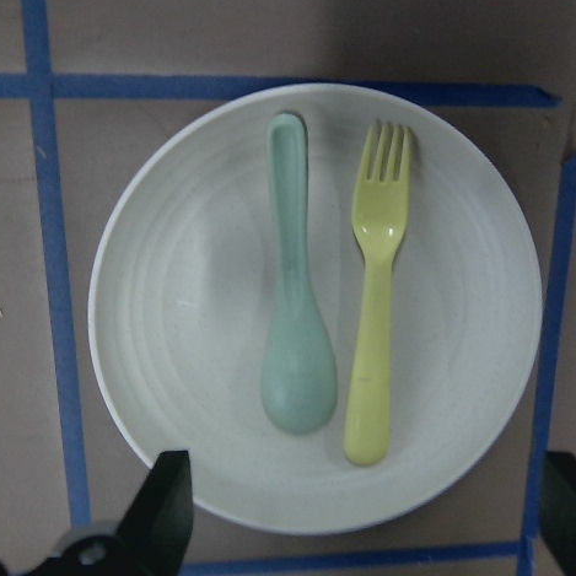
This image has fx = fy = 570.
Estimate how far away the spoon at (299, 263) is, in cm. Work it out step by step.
Physical size ~ 14.8 cm
Edges: (299, 117), (299, 434)
Apparent size = 434 - 117 = 317 px
Distance = focal length * physical size / apparent size = 570 * 14.8 / 317 = 26.6 cm
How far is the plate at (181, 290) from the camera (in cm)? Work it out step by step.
Physical size ~ 20.6 cm
Edges: (138, 174), (491, 441)
Apparent size = sqrt((491 - 138)**2 + (441 - 174)**2) = 443 px
Distance = focal length * physical size / apparent size = 570 * 20.6 / 443 = 26.5 cm
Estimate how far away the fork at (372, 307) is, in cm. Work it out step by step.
Physical size ~ 15.7 cm
Edges: (362, 465), (385, 124)
Apparent size = sqrt((385 - 362)**2 + (465 - 124)**2) = 342 px
Distance = focal length * physical size / apparent size = 570 * 15.7 / 342 = 26.2 cm
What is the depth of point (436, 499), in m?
0.297
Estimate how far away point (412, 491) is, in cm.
28.3
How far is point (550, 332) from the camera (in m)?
0.286
